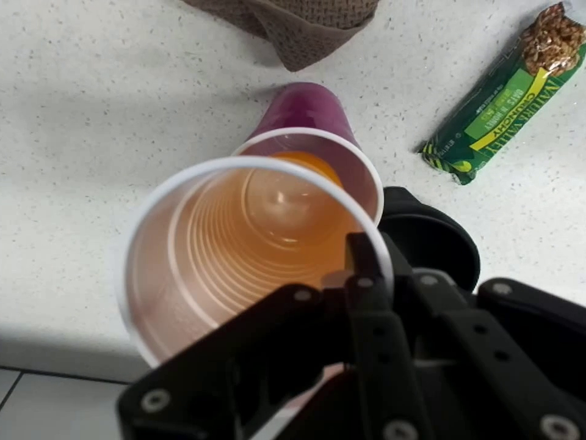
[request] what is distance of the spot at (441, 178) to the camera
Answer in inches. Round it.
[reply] Roughly 14 in from the viewpoint.
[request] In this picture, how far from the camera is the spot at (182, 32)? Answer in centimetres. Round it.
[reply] I'd say 32 cm.
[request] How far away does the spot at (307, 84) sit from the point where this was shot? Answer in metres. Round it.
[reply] The camera is 0.32 m from the spot at (307, 84).
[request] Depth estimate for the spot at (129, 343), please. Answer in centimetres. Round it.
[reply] About 52 cm.
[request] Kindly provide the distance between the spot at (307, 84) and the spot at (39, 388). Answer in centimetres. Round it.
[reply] Somewhere around 50 cm.
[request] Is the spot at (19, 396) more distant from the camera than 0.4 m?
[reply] yes
